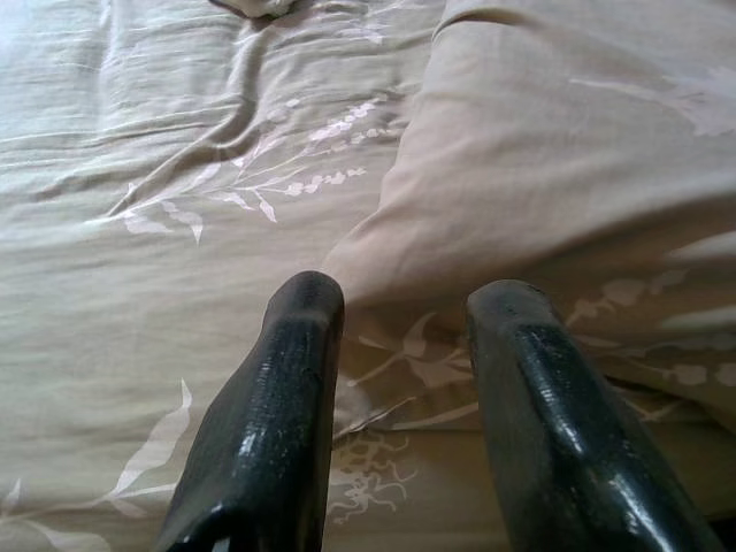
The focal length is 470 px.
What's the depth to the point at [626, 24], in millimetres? 267 mm
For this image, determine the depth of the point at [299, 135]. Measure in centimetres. 40.8 cm
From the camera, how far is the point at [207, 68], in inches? 18.3 in
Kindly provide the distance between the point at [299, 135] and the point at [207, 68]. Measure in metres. 0.143 m
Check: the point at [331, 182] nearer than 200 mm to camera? No
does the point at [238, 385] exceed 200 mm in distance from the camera No
